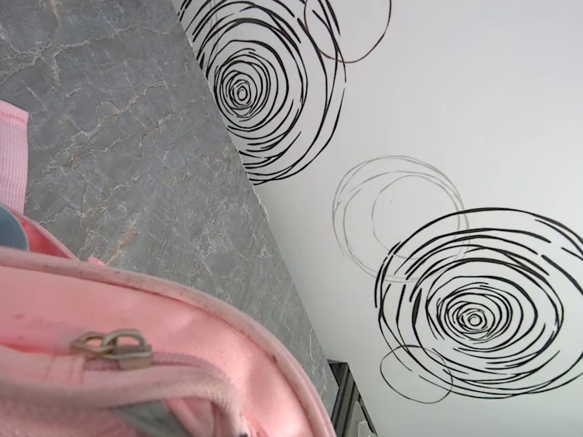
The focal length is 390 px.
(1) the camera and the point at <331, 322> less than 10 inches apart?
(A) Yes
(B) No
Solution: B
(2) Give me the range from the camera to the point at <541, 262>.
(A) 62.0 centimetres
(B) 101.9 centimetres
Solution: A
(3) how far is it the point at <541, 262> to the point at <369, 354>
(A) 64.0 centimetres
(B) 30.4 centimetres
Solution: B
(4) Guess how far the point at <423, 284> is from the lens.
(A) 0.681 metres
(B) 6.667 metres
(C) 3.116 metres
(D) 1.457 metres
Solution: A
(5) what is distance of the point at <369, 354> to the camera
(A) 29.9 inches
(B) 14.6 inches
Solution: A
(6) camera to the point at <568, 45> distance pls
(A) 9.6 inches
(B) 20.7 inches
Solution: B
